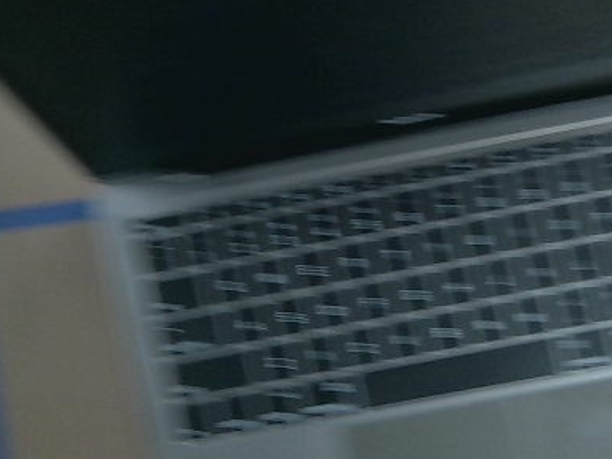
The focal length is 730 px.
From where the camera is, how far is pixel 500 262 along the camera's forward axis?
318 millimetres

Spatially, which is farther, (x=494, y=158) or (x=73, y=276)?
(x=73, y=276)

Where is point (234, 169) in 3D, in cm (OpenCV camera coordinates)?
(-3.3, -2.8, 34.7)

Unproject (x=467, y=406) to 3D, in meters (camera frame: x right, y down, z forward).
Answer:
(0.072, 0.079, 0.320)

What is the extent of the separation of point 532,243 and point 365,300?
0.256 feet

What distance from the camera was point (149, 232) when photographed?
1.162ft

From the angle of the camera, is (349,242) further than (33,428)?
No

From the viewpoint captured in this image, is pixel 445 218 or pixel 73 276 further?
pixel 73 276

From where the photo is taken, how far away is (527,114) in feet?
1.055

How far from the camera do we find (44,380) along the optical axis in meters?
0.360

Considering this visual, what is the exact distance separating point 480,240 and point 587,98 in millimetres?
80

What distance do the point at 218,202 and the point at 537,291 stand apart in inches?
5.93

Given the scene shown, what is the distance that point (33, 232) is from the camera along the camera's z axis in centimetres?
36.7

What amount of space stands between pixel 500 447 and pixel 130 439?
0.173 m

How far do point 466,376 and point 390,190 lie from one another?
9.0 cm

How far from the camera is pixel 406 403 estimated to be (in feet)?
1.061

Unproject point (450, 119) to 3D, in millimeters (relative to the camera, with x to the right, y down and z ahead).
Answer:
(64, -49, 324)

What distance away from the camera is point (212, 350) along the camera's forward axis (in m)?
0.343

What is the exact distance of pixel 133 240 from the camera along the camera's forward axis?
1.170ft

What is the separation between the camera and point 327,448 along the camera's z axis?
13.12 inches

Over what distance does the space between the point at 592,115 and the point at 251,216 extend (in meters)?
0.160
